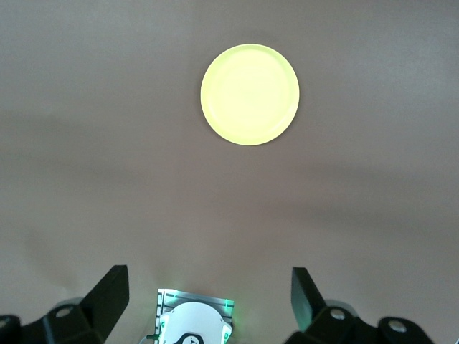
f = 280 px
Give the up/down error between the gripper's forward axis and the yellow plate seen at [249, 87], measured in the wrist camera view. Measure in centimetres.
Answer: up by 17.9
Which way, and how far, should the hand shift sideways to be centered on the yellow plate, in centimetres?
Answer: right by 4.9
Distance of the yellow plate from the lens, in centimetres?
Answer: 52.8
